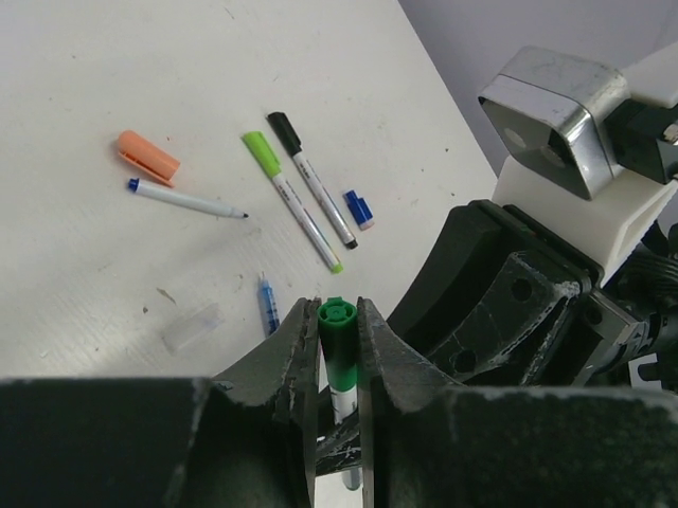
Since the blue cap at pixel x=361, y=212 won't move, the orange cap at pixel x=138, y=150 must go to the right in the image to meet it.
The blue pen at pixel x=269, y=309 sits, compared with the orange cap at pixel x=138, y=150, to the right in the photo.
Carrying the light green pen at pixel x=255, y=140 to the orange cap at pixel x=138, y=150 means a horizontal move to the left in the frame.
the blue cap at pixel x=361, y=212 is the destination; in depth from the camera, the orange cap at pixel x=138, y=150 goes farther
